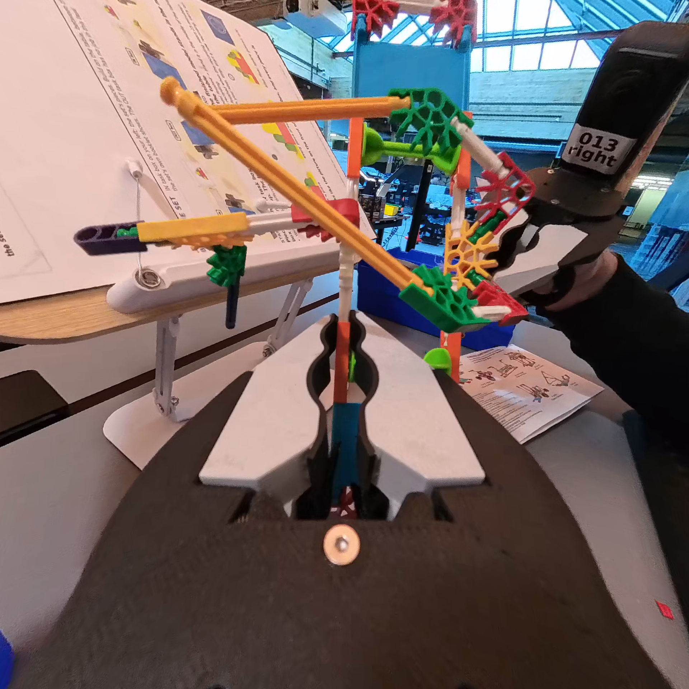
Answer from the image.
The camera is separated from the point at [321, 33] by 372.9cm.
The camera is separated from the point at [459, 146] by 12.0cm.
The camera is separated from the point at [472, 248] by 13.9cm.
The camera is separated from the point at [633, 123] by 18.5cm.
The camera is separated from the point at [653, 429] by 33.9cm.
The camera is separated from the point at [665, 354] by 28.5cm.
